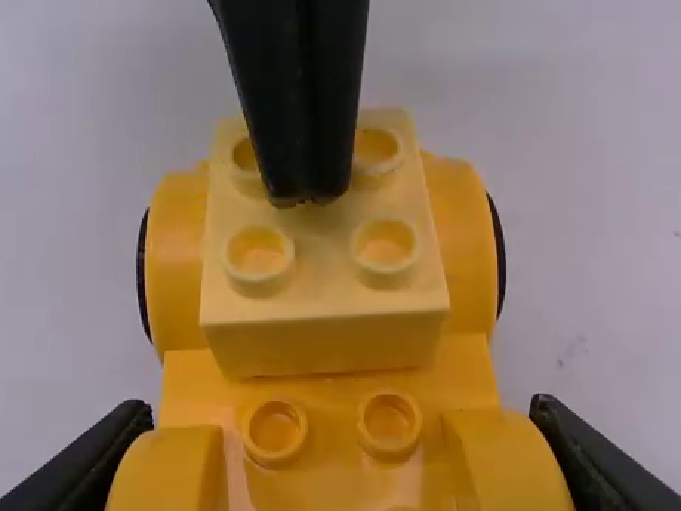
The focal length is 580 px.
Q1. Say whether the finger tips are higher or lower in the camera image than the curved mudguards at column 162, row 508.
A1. higher

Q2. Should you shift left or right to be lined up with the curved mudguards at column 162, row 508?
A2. left

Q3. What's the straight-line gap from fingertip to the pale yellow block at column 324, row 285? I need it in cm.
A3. 3.4

